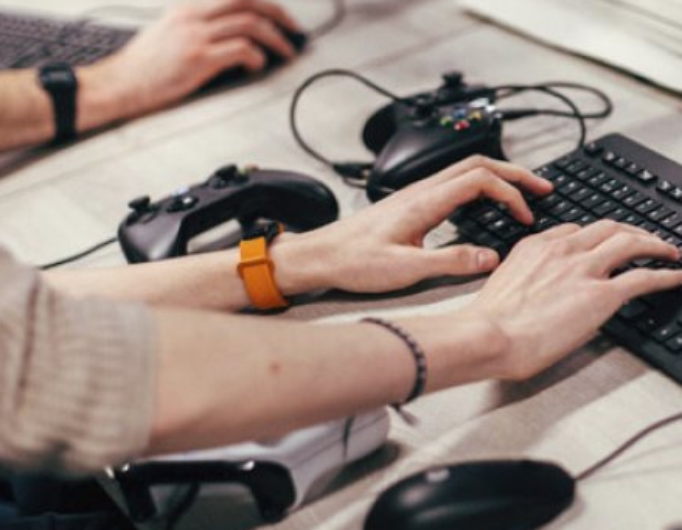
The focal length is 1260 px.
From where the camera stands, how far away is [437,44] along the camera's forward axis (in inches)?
53.7

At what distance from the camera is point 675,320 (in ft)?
2.76

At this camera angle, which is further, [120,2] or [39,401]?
[120,2]

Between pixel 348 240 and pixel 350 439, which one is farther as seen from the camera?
pixel 348 240

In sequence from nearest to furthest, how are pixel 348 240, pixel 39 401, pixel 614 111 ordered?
pixel 39 401
pixel 348 240
pixel 614 111

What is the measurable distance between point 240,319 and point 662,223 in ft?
1.11

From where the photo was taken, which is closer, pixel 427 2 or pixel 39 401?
pixel 39 401

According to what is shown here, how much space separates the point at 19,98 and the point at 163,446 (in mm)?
698

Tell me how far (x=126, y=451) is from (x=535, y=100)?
63 cm

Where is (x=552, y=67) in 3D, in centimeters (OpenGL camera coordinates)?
(21, 20, -126)

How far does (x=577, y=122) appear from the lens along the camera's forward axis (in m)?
1.16

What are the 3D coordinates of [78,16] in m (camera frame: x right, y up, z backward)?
(-0.33, 0.31, -1.61)

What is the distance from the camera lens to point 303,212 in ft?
3.50

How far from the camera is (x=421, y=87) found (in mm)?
1280

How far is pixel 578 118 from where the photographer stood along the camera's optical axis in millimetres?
1157

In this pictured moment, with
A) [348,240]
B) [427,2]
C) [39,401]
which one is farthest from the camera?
[427,2]

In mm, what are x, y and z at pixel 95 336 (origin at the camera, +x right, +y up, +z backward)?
(-140, -41, -724)

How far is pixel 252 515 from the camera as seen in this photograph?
31.0 inches

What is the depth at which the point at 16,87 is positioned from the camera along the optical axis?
134cm

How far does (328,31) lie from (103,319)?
786mm

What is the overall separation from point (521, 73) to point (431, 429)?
1.76ft

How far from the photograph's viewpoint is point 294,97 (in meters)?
1.29

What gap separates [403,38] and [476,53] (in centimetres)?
11
